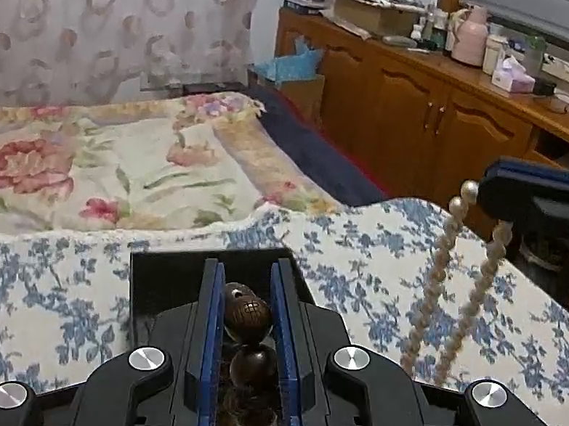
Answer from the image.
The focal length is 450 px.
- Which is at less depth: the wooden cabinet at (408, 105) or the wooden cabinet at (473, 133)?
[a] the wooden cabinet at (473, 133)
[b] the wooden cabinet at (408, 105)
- a
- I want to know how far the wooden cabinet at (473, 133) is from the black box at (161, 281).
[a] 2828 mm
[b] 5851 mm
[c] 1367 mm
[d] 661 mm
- c
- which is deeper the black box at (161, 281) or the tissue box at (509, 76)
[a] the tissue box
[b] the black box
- a
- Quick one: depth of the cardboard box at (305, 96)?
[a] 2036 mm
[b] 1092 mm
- a
